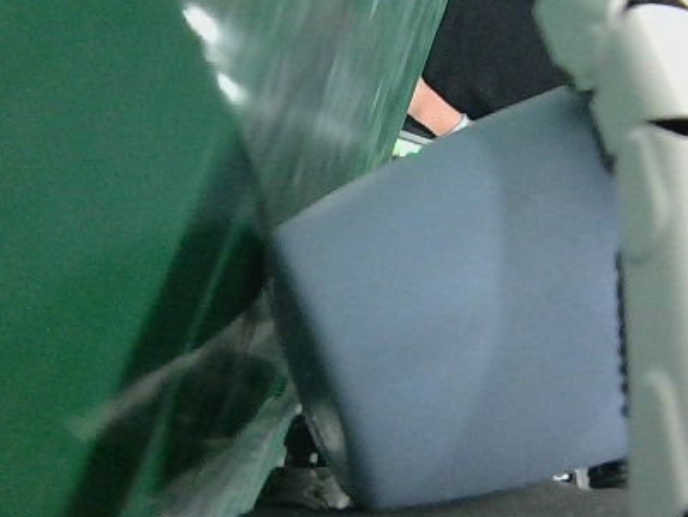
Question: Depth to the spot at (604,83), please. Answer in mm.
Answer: 98 mm.

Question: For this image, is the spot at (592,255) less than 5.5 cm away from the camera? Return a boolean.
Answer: False

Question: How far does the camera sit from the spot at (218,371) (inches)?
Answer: 6.3 in.

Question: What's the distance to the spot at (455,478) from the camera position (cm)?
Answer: 11.5 cm.

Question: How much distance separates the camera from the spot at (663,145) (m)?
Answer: 0.083 m.

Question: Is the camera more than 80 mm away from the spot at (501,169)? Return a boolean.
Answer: True

